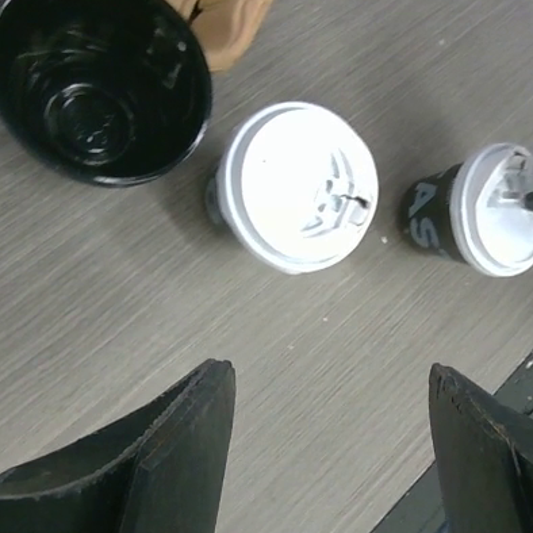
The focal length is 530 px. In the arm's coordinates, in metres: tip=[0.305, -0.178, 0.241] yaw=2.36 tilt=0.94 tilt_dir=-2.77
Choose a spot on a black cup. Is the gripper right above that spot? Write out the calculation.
Black cup: at (99, 75)
Going straight down, the gripper lands at: (166, 320)
Gap right in the image ≈ -0.040 m
Gap up in the image ≈ 0.140 m
Image right, in the arm's axes = (cos(yaw), sin(yaw)) = (cos(2.36), sin(2.36)) = (-0.710, 0.704)
Image up, in the arm's axes = (-sin(yaw), cos(yaw)) = (-0.704, -0.710)
Move = gap right × image right + gap up × image up = -0.040 × (-0.710, 0.704) + 0.140 × (-0.704, -0.710) = (-0.070, -0.128) m
New position = tip + move = (0.305, -0.178) + (-0.070, -0.128) = (0.235, -0.306) m
Length of the move = √((-0.070)² + (-0.128)²) = 0.146 m
Lined up (within 0.02 m)? 0.146 ≥ 0.02, so no
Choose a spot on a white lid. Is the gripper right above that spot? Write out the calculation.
White lid: at (296, 175)
Going straight down, the gripper lands at: (166, 320)
Gap right in the image ≈ 0.048 m
Gap up in the image ≈ 0.081 m
Image right, in the arm's axes = (cos(yaw), sin(yaw)) = (cos(2.36), sin(2.36)) = (-0.710, 0.704)
Image up, in the arm's axes = (-sin(yaw), cos(yaw)) = (-0.704, -0.710)
Move = gap right × image right + gap up × image up = 0.048 × (-0.710, 0.704) + 0.081 × (-0.704, -0.710) = (-0.091, -0.024) m
New position = tip + move = (0.305, -0.178) + (-0.091, -0.024) = (0.214, -0.202) m
Length of the move = √((-0.091)² + (-0.024)²) = 0.094 m
Lined up (within 0.02 m)? 0.094 ≥ 0.02, so no
